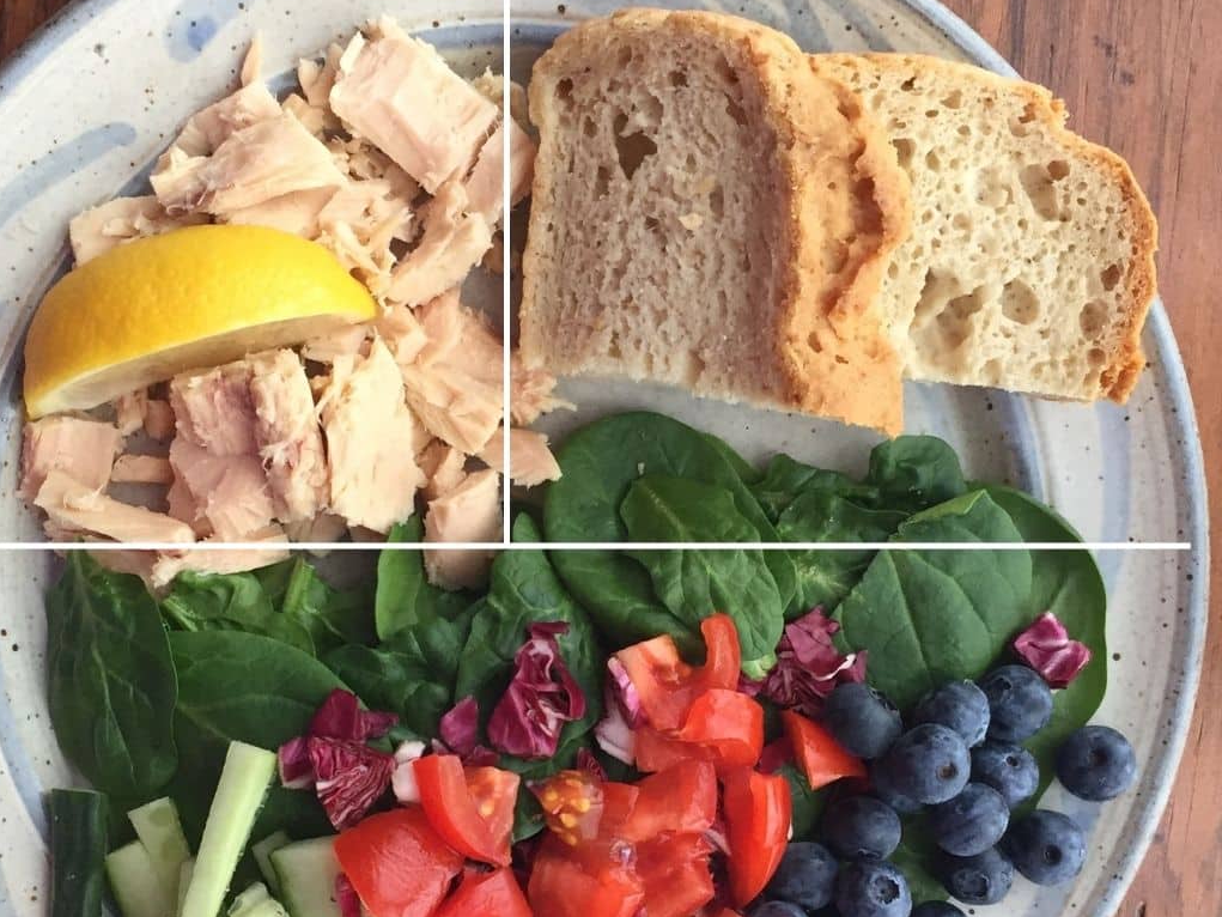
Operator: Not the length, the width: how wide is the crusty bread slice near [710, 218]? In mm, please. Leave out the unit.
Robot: 81
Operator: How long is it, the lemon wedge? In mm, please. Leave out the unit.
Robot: 60
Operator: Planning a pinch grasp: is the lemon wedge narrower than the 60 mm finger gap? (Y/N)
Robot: Y.
